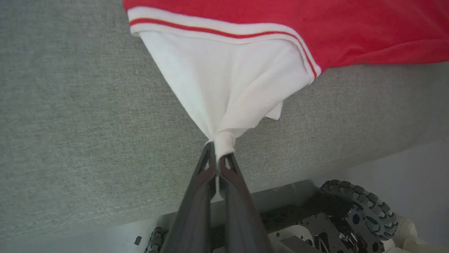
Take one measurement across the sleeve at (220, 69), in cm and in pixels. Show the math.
Actual size ≈ 8.6 cm
Opposite edges: (177, 98), (265, 40)
Apparent size = sqrt((265 - 177)^2 + (98 - 40)^2) = 105 px
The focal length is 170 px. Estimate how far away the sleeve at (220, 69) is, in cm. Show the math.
Distance = focal length * actual size / apparent size = 170 * 8.6 / 105 = 13.9 cm
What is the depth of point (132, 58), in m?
0.13
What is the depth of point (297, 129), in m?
0.17
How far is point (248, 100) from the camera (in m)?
0.13
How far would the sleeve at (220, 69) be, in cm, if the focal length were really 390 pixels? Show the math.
Distance = focal length * actual size / apparent size = 390 * 8.6 / 105 = 31.9 cm
